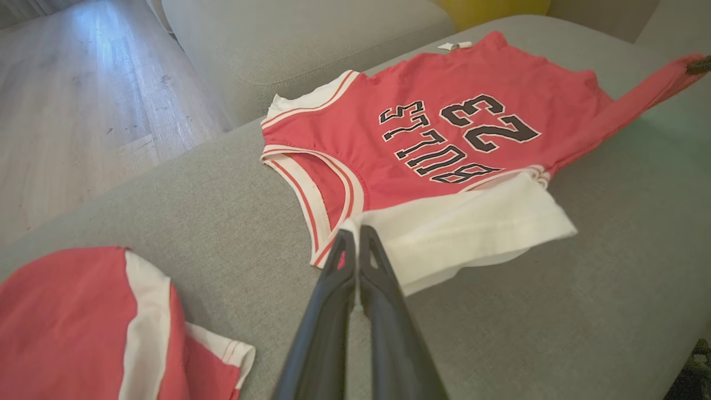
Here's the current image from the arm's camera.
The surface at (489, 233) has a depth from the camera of 13.4 cm.
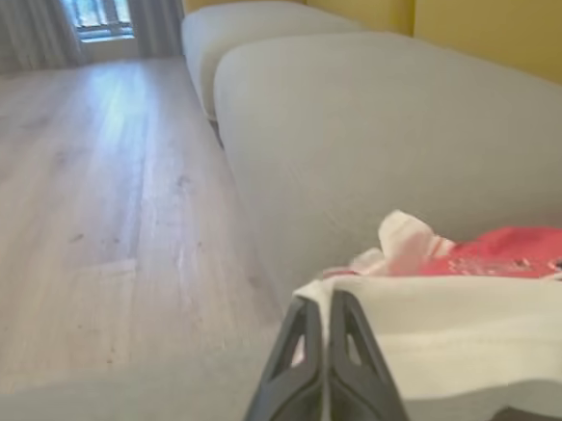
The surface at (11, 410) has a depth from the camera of 26.6 cm.
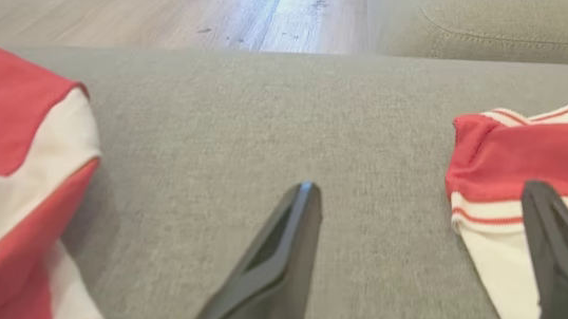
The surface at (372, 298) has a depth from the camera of 18.3 cm.
